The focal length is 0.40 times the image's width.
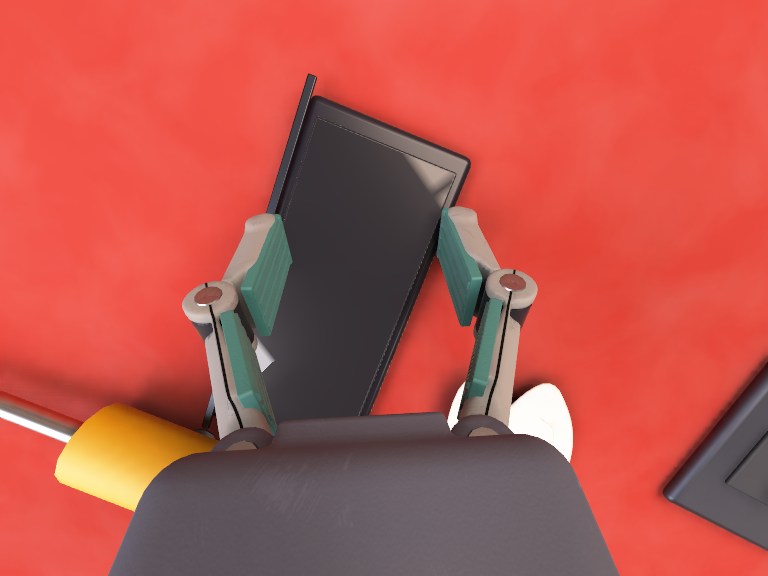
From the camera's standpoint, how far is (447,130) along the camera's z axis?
0.148m

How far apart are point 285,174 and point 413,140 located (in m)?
0.056

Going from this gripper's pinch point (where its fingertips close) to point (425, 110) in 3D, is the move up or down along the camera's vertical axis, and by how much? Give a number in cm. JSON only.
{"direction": "up", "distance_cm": 6.2}

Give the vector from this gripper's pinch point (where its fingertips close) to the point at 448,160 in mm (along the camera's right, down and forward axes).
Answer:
(36, -39, 8)

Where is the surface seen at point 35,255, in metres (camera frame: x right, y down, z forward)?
(-0.163, -0.015, 0.155)

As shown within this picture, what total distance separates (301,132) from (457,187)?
7.1 centimetres

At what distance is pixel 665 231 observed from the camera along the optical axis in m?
0.160

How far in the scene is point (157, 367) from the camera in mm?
167

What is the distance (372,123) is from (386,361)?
4.23 inches

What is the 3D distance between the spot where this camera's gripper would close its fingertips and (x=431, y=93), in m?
0.076

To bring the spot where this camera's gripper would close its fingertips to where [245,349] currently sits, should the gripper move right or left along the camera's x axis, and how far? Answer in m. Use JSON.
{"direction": "left", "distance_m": 0.028}

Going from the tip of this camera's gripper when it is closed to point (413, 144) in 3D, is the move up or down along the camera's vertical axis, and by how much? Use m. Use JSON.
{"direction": "up", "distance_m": 0.045}

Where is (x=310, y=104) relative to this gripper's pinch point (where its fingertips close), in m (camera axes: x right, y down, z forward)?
(-0.022, -0.061, 0.003)

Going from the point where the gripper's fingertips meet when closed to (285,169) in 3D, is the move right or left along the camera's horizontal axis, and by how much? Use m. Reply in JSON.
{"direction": "left", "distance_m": 0.034}

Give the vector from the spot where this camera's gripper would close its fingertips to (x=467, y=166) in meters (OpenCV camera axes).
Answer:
(0.045, -0.037, 0.009)

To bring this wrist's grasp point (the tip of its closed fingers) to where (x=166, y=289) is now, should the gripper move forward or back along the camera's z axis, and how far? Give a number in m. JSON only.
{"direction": "forward", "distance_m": 0.024}

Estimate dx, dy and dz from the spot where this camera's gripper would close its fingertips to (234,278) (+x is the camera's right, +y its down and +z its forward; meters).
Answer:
(-0.039, 0.013, -0.030)

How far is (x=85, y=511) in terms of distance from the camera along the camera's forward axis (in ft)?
0.602

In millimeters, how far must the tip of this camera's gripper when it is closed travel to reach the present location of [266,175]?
59

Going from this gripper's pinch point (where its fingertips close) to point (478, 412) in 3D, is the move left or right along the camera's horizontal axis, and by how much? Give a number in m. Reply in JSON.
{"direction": "right", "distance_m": 0.031}
